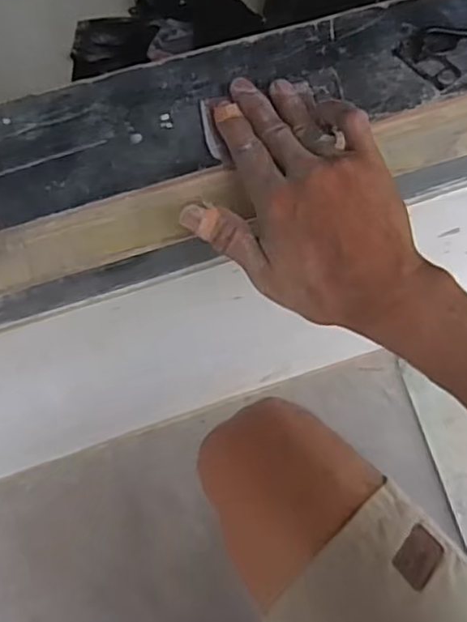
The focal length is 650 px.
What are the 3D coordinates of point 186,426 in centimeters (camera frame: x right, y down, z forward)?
(-5.7, 13.5, 80.9)

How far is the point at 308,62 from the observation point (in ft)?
1.393

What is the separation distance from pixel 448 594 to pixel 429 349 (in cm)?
22.3

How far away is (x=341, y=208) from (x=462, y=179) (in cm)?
16.3

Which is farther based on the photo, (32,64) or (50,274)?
(32,64)

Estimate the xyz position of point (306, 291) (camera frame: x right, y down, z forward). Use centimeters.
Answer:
(3.9, -1.2, 35.3)

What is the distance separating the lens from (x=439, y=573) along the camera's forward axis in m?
0.479

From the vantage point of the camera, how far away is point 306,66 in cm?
42.4

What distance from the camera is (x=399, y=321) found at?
33.7 centimetres

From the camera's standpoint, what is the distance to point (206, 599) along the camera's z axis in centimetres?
76.1

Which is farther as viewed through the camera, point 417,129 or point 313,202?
point 417,129

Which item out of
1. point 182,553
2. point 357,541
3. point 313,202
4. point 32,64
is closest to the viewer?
point 313,202

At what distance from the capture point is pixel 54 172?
397 mm

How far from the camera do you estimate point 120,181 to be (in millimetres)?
390

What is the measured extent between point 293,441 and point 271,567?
8.8cm

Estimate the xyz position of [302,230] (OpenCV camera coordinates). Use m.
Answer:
(0.037, -0.044, 0.343)

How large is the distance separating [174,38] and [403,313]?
0.682 meters

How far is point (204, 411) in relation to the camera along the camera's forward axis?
2.673 ft

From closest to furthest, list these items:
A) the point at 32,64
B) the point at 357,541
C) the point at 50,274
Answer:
the point at 50,274 → the point at 357,541 → the point at 32,64

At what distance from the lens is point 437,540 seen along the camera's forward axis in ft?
1.631

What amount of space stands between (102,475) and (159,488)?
0.068m

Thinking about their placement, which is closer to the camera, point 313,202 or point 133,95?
point 313,202

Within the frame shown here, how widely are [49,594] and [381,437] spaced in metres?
0.412
